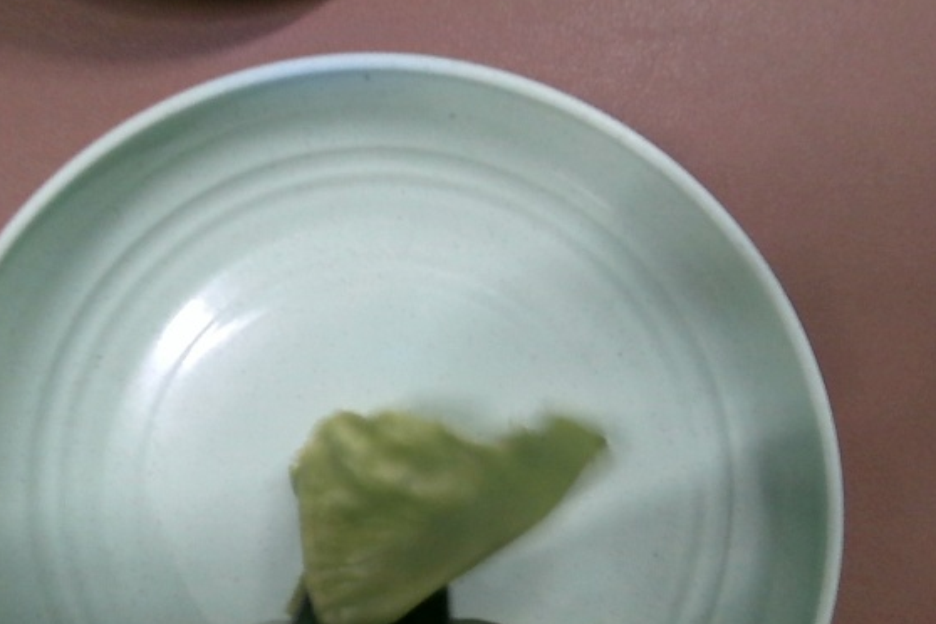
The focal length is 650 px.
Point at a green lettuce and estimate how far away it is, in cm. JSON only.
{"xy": [421, 509], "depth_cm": 13.6}
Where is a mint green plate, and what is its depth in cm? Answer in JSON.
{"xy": [388, 232], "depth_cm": 15.2}
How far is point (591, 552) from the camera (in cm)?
15.5
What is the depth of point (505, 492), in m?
0.14
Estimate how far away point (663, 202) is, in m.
0.13
